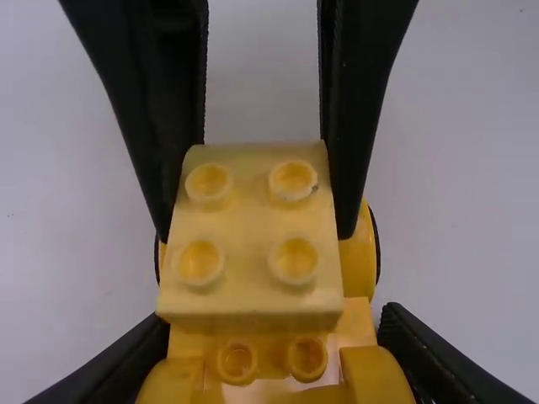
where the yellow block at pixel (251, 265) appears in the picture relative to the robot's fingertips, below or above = Above.
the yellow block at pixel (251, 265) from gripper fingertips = 4 centimeters.
